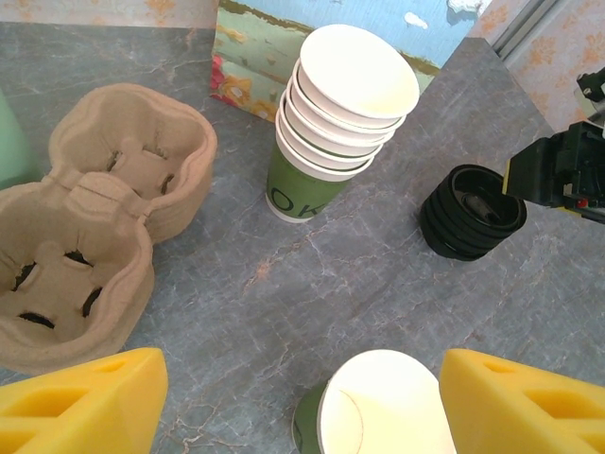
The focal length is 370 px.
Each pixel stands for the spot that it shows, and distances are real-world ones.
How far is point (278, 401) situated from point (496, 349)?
0.241 m

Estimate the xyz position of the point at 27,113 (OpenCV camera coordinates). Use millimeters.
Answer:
(-264, -111, 359)

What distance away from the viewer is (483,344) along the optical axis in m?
0.387

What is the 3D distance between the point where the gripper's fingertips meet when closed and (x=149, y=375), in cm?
3.6

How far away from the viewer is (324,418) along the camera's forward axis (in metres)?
0.204

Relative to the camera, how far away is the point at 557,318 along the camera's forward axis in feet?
1.419

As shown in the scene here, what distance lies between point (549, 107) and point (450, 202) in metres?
0.474

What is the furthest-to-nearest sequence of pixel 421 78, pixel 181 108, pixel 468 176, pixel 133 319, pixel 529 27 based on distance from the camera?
1. pixel 529 27
2. pixel 468 176
3. pixel 421 78
4. pixel 181 108
5. pixel 133 319

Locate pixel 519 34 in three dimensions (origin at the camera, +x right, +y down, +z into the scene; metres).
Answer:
(0.411, -0.358, 0.683)

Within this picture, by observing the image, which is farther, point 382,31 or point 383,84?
point 382,31

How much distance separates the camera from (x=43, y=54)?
0.398 metres

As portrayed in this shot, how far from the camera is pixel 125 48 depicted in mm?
434

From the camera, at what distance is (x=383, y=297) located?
1.245ft

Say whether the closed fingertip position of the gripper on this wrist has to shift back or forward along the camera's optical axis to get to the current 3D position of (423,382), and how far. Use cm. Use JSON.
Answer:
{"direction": "forward", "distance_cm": 14.0}

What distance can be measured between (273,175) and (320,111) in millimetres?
107

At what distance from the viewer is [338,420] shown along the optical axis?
0.707ft

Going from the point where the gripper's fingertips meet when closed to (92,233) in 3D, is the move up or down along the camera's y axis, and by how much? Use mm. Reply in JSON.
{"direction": "up", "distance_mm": 31}

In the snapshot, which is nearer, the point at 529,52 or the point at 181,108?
the point at 181,108

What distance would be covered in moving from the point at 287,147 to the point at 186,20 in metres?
0.309

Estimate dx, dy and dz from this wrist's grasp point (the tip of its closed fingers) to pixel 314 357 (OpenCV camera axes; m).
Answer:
(0.013, 0.081, 0.237)

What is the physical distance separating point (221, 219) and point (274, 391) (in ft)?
0.542

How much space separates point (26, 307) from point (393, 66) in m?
0.296

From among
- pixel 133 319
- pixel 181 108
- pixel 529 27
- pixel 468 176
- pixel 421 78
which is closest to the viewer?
pixel 133 319

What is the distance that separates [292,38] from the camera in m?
0.346

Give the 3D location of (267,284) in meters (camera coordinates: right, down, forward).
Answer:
(-0.028, 0.053, 0.351)

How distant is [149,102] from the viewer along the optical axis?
297mm

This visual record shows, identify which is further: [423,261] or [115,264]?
[423,261]
